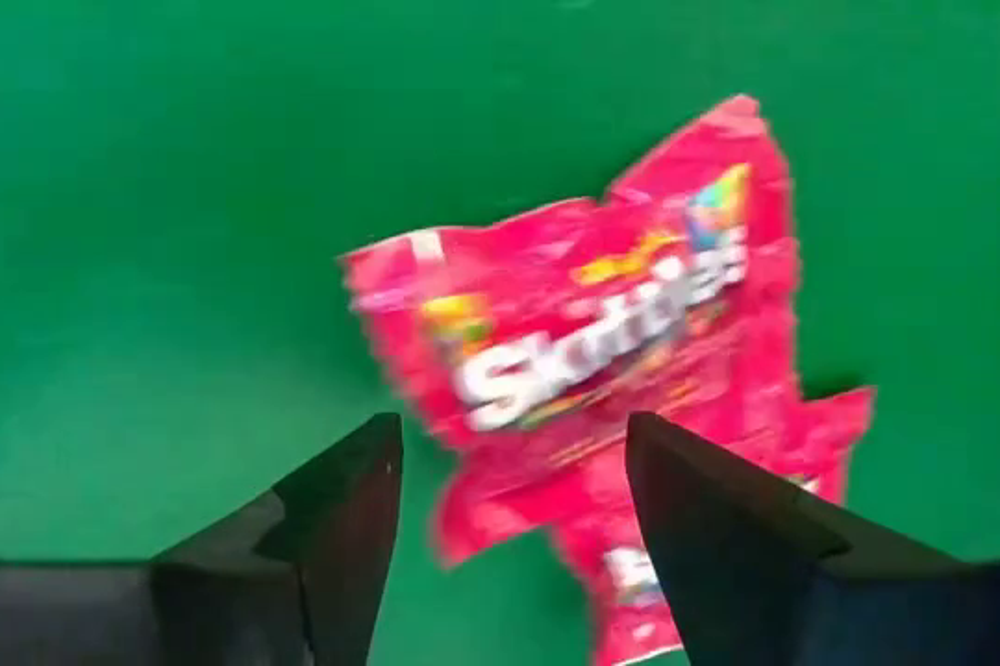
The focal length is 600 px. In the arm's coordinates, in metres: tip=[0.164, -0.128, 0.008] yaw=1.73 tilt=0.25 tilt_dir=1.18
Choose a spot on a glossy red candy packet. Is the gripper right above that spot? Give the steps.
Glossy red candy packet: pixel (593, 352)
Going straight down, the gripper lands at: (522, 442)
Gap right in the image ≈ 0.011 m
Gap up in the image ≈ 0.019 m
Image right, in the arm's axes = (cos(yaw), sin(yaw)) = (cos(1.73), sin(1.73)) = (-0.159, 0.987)
Image up, in the arm's axes = (-sin(yaw), cos(yaw)) = (-0.987, -0.159)
Move = gap right × image right + gap up × image up = 0.011 × (-0.159, 0.987) + 0.019 × (-0.987, -0.159) = (-0.021, 0.008) m
Target = tip + move = (0.164, -0.128) + (-0.021, 0.008) = (0.143, -0.120) m
Length of the move = √((-0.021)² + 0.008²) = 0.022 m
Lined up (within 0.02 m)? 0.022 ≥ 0.02, so no
